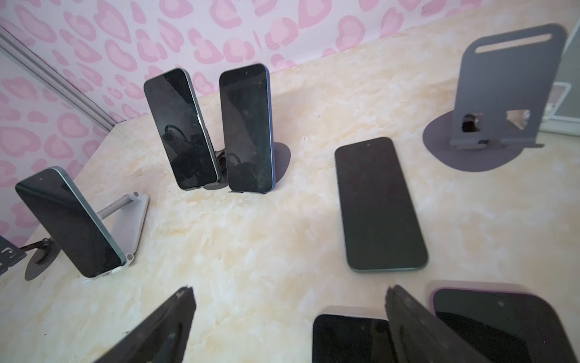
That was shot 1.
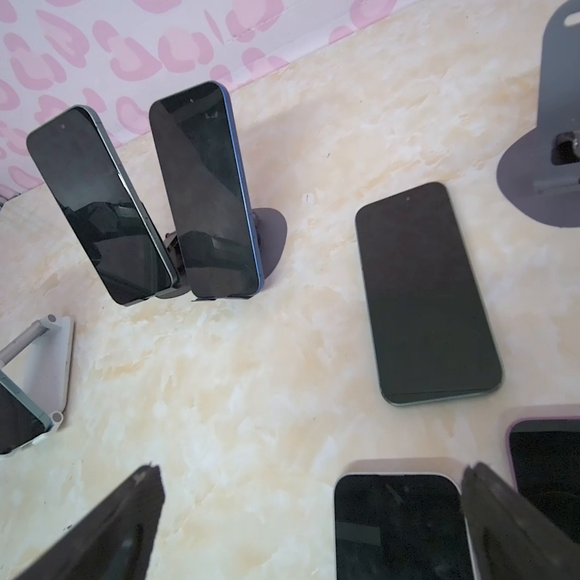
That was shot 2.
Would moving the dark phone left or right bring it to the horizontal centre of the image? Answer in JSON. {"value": "left"}
